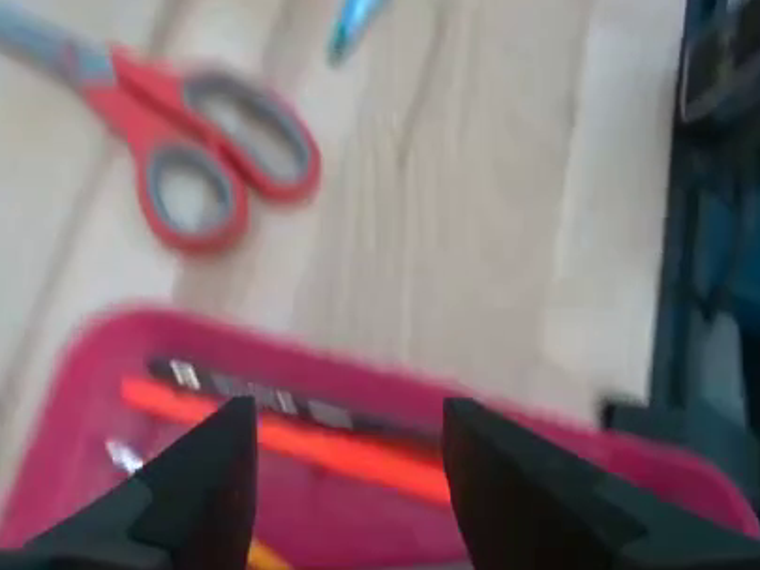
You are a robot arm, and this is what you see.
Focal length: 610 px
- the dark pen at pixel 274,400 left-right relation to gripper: left
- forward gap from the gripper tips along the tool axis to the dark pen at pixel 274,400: 9 centimetres
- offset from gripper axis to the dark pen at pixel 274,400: left: 2 centimetres, then down: 4 centimetres
